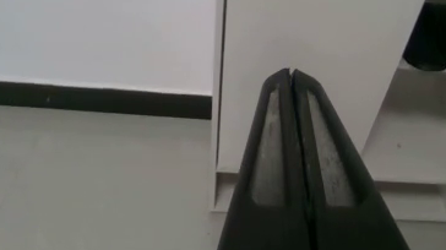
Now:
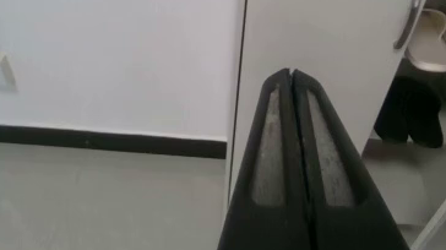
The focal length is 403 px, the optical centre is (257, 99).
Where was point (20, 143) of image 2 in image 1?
out of view
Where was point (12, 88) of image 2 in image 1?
out of view
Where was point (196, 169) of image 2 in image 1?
[179, 132]
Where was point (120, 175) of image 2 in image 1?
[86, 138]
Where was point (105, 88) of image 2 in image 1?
[65, 26]
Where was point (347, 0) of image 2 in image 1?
out of view
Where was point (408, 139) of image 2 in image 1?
out of view
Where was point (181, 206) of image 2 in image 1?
[160, 173]
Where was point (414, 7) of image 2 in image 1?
out of view
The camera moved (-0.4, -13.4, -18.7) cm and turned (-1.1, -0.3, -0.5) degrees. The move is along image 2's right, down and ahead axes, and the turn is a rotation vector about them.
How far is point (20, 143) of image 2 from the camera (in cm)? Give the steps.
In image 1: out of view, so can't triangulate
Estimated depth: about 107.3 cm
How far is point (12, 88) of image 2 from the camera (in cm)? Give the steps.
In image 1: out of view, so can't triangulate
Estimated depth: about 96.9 cm
